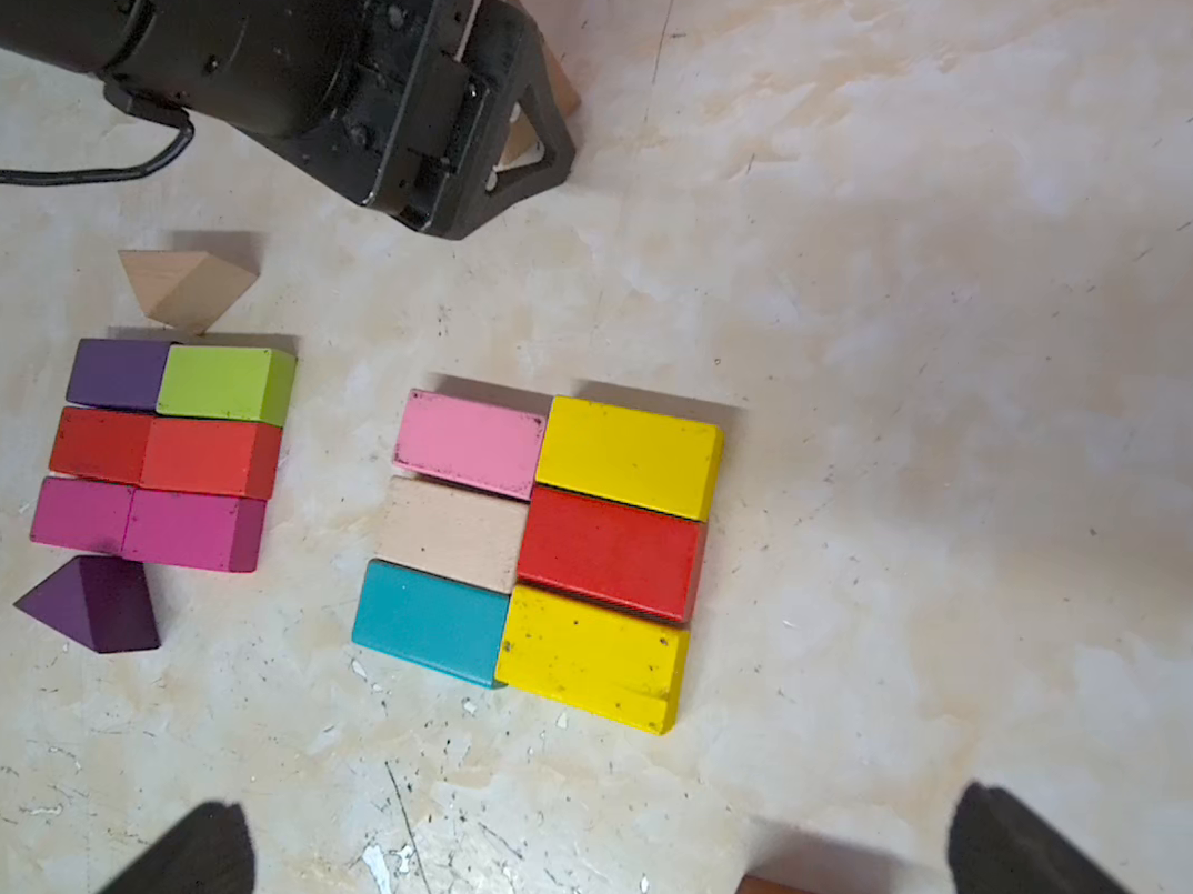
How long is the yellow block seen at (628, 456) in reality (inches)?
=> about 2.5 inches
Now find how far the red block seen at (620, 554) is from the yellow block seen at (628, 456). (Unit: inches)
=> about 1.2 inches
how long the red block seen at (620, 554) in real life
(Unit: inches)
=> about 2.5 inches
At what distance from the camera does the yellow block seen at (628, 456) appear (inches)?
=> about 10.2 inches
